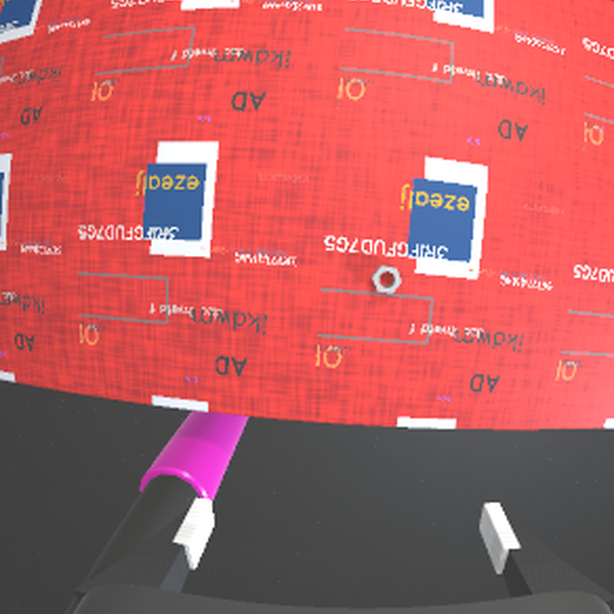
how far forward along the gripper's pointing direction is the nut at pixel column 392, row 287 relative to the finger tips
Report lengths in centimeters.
29.1
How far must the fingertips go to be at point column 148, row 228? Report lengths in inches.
15.0
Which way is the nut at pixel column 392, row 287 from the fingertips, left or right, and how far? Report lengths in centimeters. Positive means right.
4.2
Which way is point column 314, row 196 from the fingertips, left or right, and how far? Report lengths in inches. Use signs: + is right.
-1.4
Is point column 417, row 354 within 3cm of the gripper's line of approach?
nope
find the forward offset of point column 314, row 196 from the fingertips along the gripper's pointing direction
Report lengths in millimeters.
303
